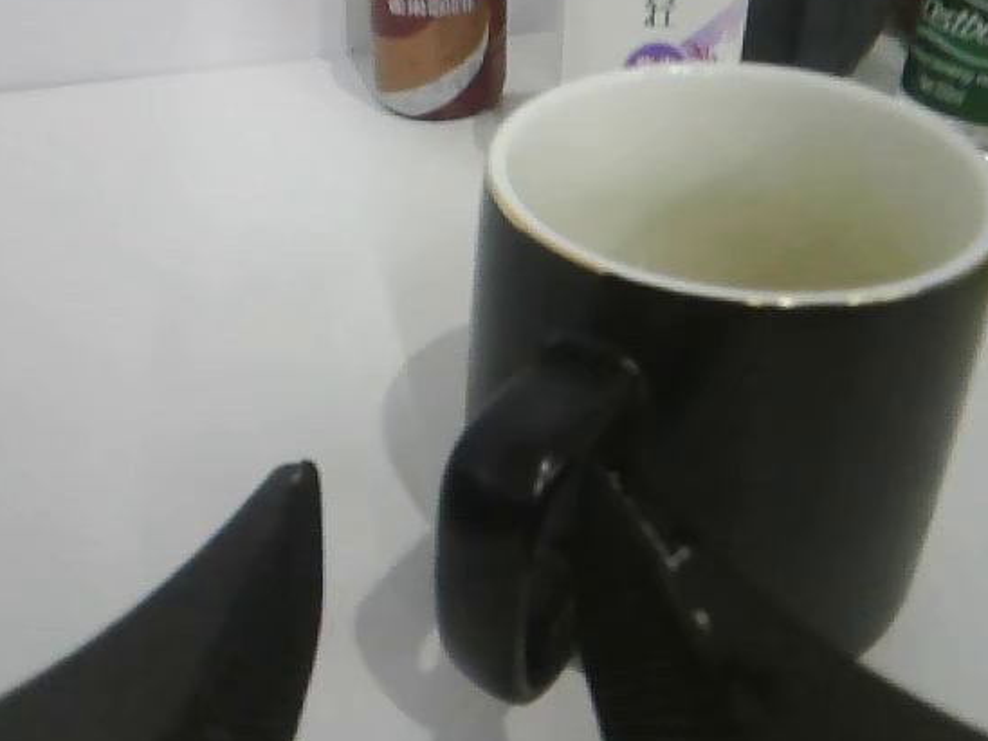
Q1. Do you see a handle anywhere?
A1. yes

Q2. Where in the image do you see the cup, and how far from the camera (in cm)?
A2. column 750, row 339, 11.3 centimetres

